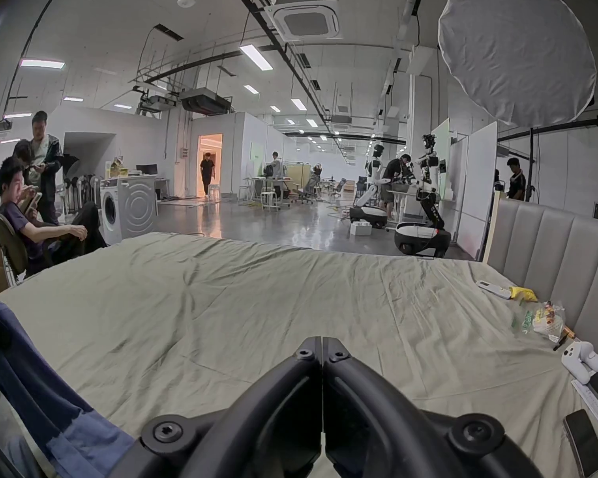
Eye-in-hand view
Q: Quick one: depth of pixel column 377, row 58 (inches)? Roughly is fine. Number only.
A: 190
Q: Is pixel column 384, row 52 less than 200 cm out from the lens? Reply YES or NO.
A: NO.
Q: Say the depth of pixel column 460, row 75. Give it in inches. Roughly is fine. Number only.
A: 30
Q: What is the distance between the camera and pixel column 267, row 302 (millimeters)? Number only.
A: 580
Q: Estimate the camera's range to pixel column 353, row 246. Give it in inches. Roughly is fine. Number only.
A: 115
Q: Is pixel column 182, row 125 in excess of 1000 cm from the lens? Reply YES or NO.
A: NO.
